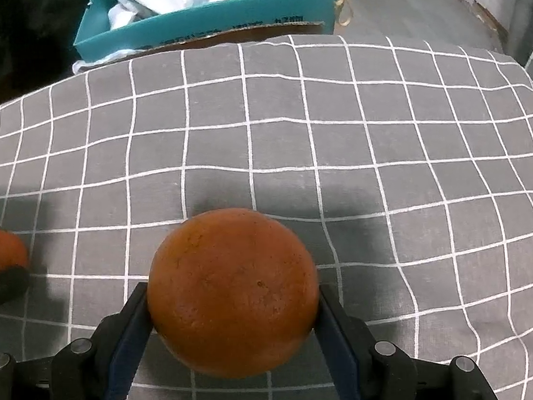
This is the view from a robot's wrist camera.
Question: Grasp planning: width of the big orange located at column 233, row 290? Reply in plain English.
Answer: The span of the big orange located at column 233, row 290 from edge to edge is 0.059m.

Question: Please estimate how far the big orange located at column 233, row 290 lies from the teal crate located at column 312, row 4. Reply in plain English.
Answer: Between the big orange located at column 233, row 290 and the teal crate located at column 312, row 4, the distance is 0.362m.

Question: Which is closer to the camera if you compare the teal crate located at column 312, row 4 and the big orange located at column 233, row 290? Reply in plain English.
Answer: Of the teal crate located at column 312, row 4 and the big orange located at column 233, row 290, the camera is closer to the big orange.

